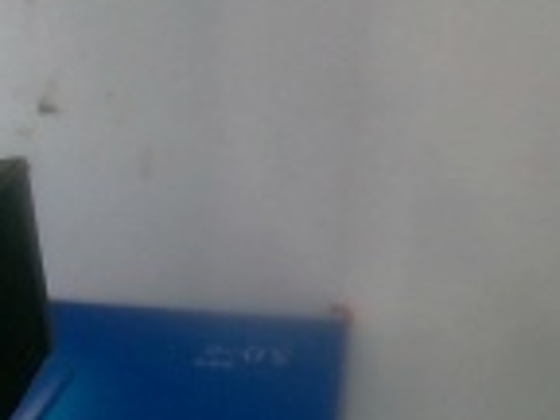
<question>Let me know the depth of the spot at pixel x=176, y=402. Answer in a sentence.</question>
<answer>The distance between the camera and the spot at pixel x=176, y=402 comes out to 29.1 cm.</answer>
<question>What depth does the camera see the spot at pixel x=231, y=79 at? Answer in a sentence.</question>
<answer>From the viewpoint of this photo, the spot at pixel x=231, y=79 is 30.5 cm away.</answer>
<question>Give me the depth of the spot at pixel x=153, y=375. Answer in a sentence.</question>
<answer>From the viewpoint of this photo, the spot at pixel x=153, y=375 is 30.5 cm away.</answer>
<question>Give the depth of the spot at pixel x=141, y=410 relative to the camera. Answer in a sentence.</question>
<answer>The picture puts the spot at pixel x=141, y=410 at a depth of 28.7 cm.</answer>
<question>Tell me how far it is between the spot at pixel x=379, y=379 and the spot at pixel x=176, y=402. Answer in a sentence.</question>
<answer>The estimated distance from the spot at pixel x=176, y=402 to the spot at pixel x=379, y=379 is 9.3 cm.</answer>
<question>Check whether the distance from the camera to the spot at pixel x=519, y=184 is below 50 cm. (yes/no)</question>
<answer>Yes</answer>
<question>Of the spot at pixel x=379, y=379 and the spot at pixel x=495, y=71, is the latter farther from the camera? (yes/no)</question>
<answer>No</answer>
